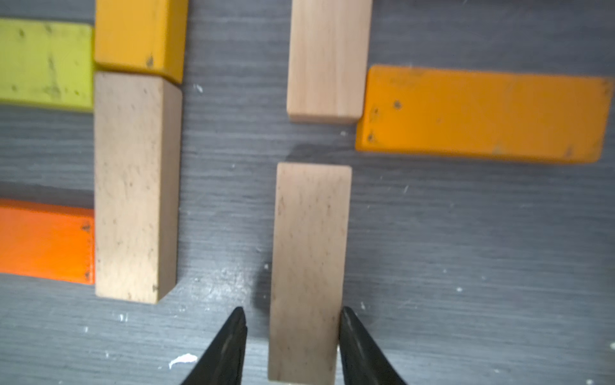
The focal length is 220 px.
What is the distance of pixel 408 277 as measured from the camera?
0.326ft

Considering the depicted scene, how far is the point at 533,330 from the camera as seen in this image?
0.10m

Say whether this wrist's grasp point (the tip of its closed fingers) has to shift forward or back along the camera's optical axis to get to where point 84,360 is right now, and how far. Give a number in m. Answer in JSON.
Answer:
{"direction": "forward", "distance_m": 0.021}

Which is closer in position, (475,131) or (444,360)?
(475,131)

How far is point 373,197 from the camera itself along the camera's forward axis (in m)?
0.10

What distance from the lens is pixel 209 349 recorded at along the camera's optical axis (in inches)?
2.73

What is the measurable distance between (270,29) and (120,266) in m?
0.12

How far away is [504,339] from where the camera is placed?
9.9 centimetres

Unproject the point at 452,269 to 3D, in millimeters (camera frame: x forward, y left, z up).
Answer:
(97, -70, -32)

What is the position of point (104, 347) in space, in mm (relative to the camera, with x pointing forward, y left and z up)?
(115, 104, -77)

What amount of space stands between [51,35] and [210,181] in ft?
0.26

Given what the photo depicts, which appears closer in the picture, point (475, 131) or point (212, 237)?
point (475, 131)

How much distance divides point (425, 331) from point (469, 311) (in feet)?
0.07

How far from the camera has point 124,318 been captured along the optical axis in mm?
112

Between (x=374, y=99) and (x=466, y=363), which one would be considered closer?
(x=374, y=99)

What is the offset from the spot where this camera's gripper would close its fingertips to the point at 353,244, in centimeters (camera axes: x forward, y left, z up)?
(0.5, -2.5, 2.9)

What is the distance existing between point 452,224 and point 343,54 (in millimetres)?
82

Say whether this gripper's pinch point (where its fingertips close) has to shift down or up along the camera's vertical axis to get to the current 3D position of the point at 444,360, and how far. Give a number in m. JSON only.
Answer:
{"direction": "down", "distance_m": 0.023}

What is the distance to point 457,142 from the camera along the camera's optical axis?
8.1cm

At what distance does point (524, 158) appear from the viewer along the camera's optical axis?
8.3cm

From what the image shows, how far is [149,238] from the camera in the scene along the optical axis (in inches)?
3.57

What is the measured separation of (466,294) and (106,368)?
0.19 m

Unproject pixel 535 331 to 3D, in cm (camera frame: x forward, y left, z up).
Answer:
(9.7, -10.8, -5.8)

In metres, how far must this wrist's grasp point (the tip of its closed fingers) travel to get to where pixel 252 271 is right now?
0.03

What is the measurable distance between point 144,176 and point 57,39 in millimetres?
61
